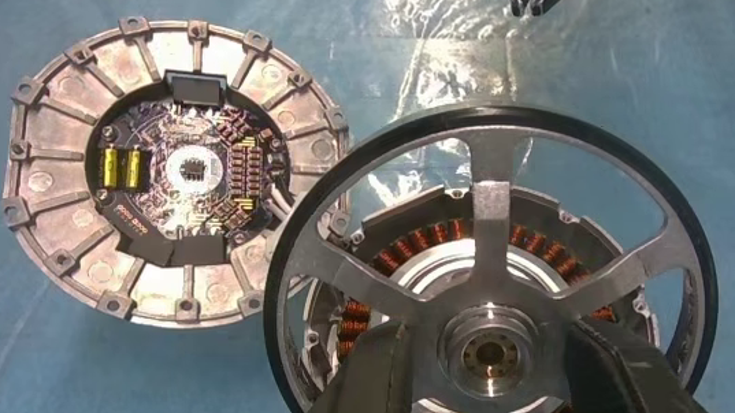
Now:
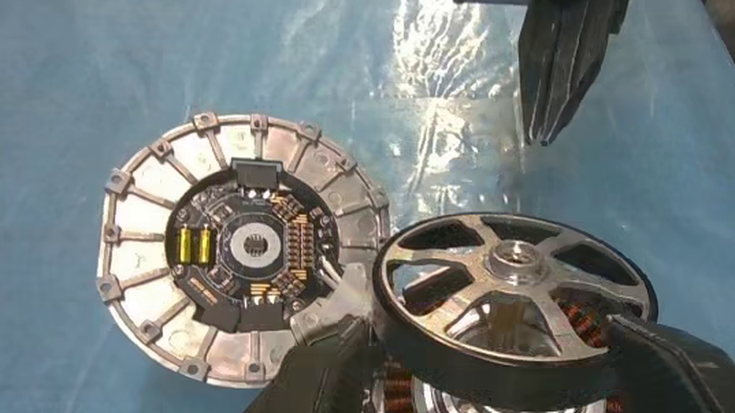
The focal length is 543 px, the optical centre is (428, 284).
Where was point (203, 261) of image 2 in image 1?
[131, 186]
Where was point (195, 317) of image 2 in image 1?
[119, 248]
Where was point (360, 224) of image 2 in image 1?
[315, 148]
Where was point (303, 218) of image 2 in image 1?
[250, 140]
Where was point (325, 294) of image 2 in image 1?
[272, 226]
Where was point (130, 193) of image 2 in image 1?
[43, 105]
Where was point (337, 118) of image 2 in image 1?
[314, 58]
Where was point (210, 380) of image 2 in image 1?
[134, 319]
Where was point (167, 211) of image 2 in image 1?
[88, 127]
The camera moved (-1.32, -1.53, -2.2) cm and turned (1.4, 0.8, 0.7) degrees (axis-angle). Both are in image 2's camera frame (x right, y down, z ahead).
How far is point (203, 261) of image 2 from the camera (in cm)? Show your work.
Same point in image 1: (131, 186)
Lens distortion: small
Without the rotation = (131, 186) rotated by (-1.4, -0.8, -0.7) degrees = (121, 203)
Shift in x = 121 - 203 = -82 px
Pixels from centre = 121 - 428 = -307 px
Depth = (focal length * move right - pixels from centre * move ahead) / shift = (543 * (-1.32) - (-307) * (-2.2)) / (-82) = (-716.76 - 675.4) / (-82) = -1392.16 / (-82) = 17.0 cm
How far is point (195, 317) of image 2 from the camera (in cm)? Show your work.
Same point in image 1: (119, 248)
Lens distortion: small
Without the rotation = (119, 248) rotated by (-1.4, -0.8, -0.7) degrees = (109, 265)
Shift in x = 109 - 195 = -86 px
Pixels from centre = 109 - 428 = -319 px
Depth = (focal length * move right - pixels from centre * move ahead) / shift = (543 * (-1.32) - (-319) * (-2.2)) / (-86) = (-716.76 - 701.8) / (-86) = -1418.56 / (-86) = 16.5 cm
